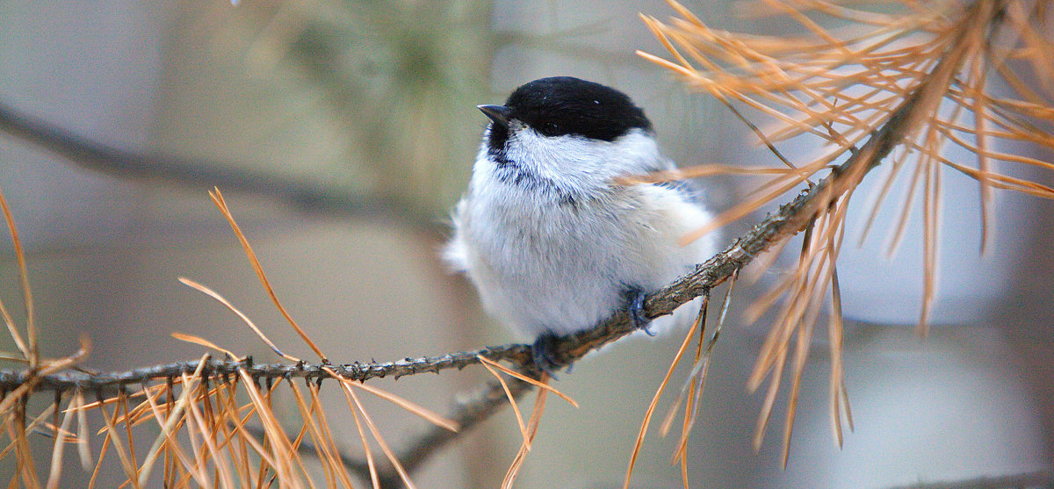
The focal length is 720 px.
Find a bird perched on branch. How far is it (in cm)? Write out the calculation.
Location: (570, 212)
Edge pixels: (553, 368), (570, 77)
Span in pixels = sqrt((570 - 553)^2 + (368 - 77)^2) = 291 px
True span: about 6.2 cm
Distance = focal length * true span / span in pixels = 720 * 6.2 / 291 = 15.3 cm
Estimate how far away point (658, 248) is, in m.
0.150
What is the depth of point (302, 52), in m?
0.205
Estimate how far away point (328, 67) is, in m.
0.208
